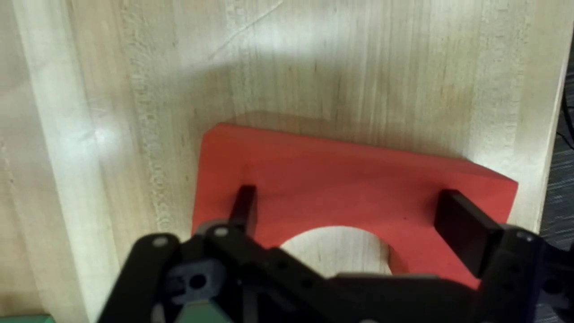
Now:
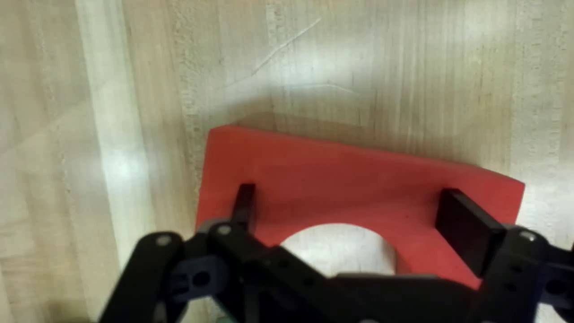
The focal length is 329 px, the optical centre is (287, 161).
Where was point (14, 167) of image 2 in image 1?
out of view
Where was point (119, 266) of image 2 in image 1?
[73, 259]
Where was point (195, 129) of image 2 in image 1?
[149, 117]
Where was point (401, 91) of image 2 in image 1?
[364, 81]
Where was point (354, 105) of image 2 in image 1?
[316, 94]
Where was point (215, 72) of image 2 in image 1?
[168, 55]
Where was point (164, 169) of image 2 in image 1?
[117, 158]
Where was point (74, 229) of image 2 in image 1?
[20, 220]
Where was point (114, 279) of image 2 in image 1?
[68, 271]
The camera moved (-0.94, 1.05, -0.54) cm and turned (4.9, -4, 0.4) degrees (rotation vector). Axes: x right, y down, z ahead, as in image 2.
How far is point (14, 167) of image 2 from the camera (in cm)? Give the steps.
Same point in image 1: out of view, so can't triangulate
Estimated depth ≈ 20.0 cm
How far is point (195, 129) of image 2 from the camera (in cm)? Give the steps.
Same point in image 1: (149, 117)
Lens distortion: small
Without the rotation = (149, 117) rotated by (-4.9, 4, -0.4) degrees = (176, 147)
Disparity in x = 176 - 195 = -19 px
Pixels from centre = 176 - 287 = -111 px
Depth = (focal length × move right - pixels from centre × move ahead) / disparity = (329 × (-0.94) - (-111) × (-0.54)) / (-19) = (-309.26 - 59.94) / (-19) = -369.2 / (-19) = 19.4 cm
